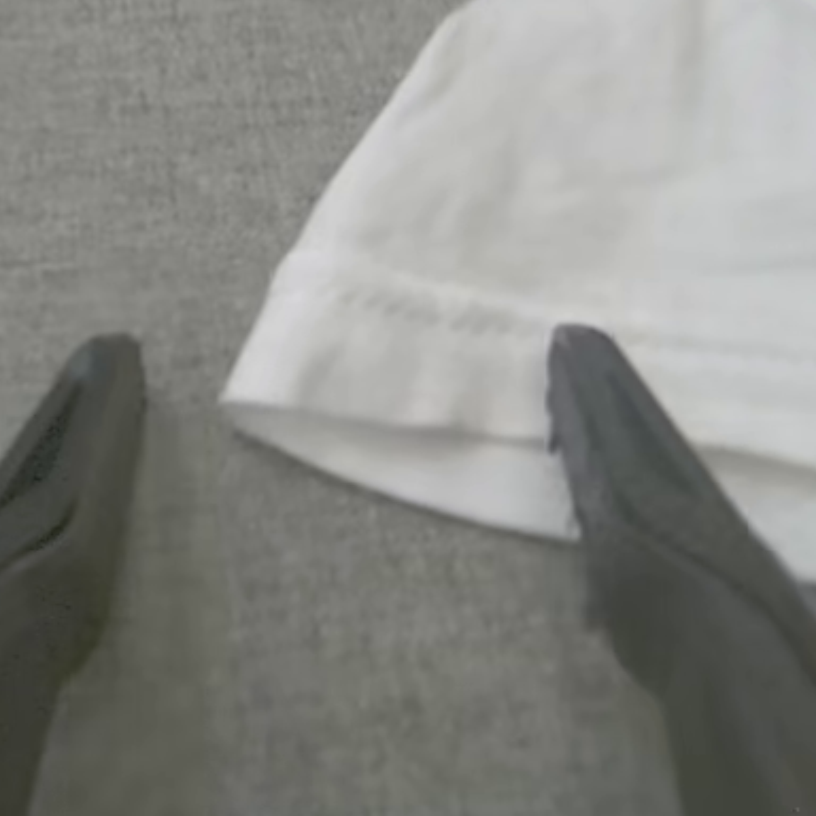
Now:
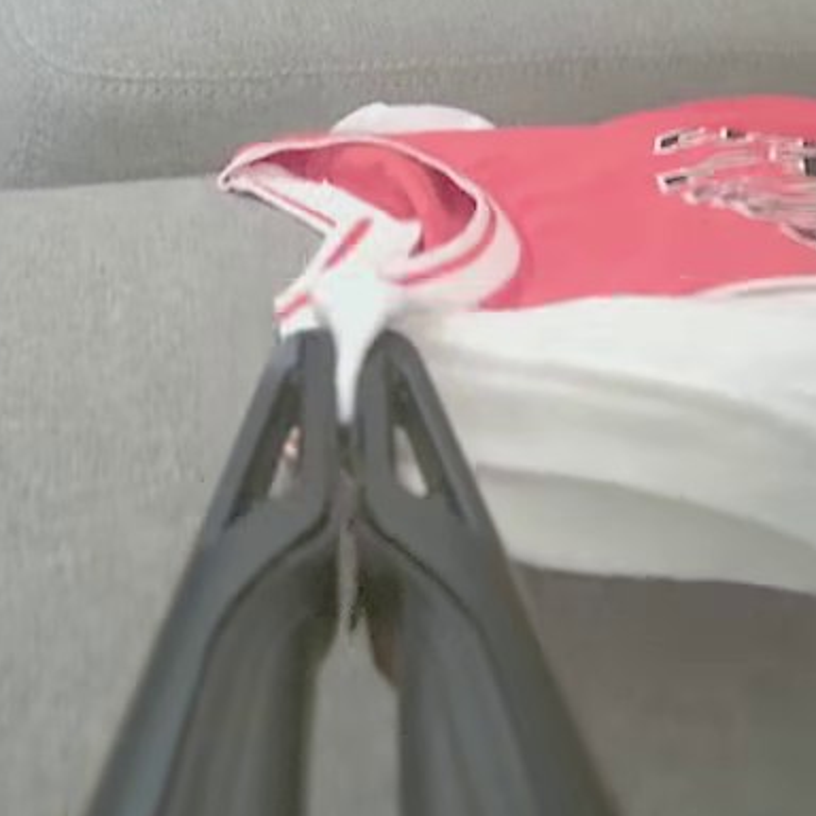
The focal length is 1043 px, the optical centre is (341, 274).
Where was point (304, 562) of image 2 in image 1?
on the gripper
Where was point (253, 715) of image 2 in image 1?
on the gripper
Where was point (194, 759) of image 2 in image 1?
on the gripper
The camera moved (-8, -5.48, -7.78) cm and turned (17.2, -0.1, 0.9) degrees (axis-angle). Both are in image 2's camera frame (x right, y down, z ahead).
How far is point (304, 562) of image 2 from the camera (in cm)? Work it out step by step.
In image 1: it moves with the camera, so can't triangulate
Estimated depth: about 7.6 cm
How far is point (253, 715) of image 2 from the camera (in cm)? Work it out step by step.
In image 1: it moves with the camera, so can't triangulate
Estimated depth: about 6.5 cm
